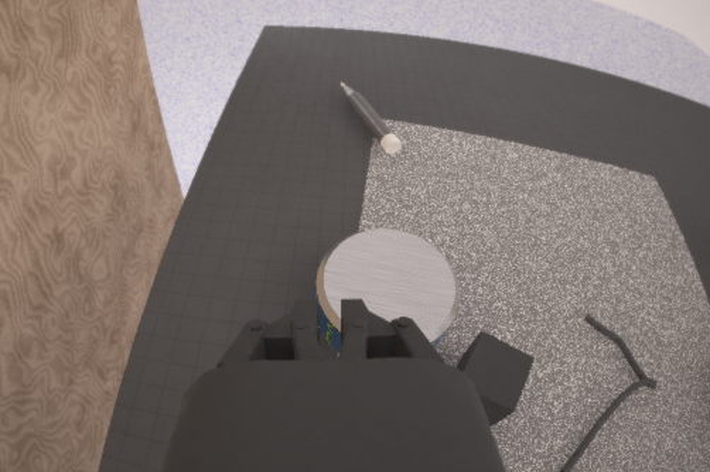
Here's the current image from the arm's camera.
Q1. What's the camera's distance to the can? Use cm. Roughly is fine.
A1. 23 cm

Q2. How far left or right of the fingertips is the cube near (495, 375)? Use cm. Roughly is fine.
A2. 9 cm to the right

Q3. how much do we translate the arm in the plane normal to the approach direction to target the surface at (531, 414)
Use cm. Roughly is fine.
A3. 12 cm to the right; 9 cm down

Q4. left or right of the gripper, the can?
A4. Right

Q5. Shift the hand to face the marker: how much over and up or down? Use cm. Roughly is fine.
A5. 4 cm to the right; 3 cm up

Q6. How far off are the gripper fingertips from the surface at (518, 337)? Use cm. Roughly is fine.
A6. 16 cm

